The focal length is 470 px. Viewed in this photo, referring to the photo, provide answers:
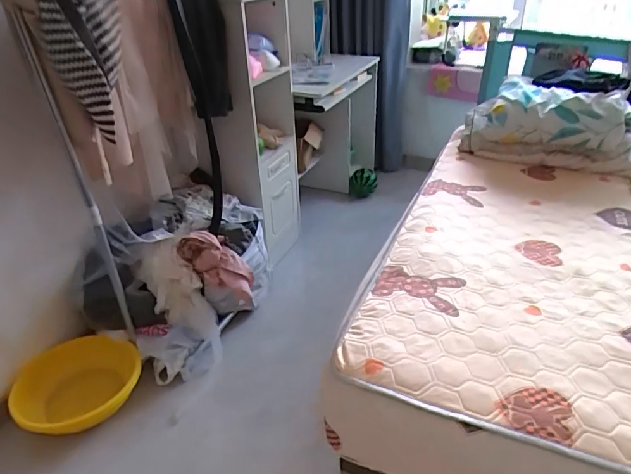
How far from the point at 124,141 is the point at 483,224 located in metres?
1.078

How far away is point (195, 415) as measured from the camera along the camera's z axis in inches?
61.19

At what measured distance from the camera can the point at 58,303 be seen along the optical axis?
1545 millimetres

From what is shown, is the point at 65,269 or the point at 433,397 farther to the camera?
the point at 65,269

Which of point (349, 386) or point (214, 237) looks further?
point (214, 237)

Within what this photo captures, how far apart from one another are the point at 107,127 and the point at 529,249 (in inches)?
47.05

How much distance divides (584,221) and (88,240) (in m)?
1.527

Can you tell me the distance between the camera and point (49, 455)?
4.581ft

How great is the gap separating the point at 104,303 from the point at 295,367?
27.03 inches

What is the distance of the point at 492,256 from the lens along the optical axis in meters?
1.292

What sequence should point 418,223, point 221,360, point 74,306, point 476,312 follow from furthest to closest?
point 221,360 → point 74,306 → point 418,223 → point 476,312

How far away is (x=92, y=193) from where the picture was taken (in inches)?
53.88

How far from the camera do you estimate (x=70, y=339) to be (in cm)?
158.6

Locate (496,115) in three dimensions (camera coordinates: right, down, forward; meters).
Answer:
(0.679, -0.454, 1.729)

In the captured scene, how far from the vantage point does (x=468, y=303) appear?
1.129 m

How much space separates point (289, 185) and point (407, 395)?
1.305m

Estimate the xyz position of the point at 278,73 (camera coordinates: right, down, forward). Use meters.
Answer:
(-0.132, -0.593, 1.709)

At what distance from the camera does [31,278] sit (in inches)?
58.70

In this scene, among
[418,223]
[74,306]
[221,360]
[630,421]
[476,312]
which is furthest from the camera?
[221,360]

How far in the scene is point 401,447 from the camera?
934 millimetres

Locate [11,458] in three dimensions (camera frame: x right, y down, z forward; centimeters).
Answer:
(-86.7, 63.1, 136.7)

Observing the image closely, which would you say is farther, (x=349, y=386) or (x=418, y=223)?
(x=418, y=223)

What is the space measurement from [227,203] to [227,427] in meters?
0.785
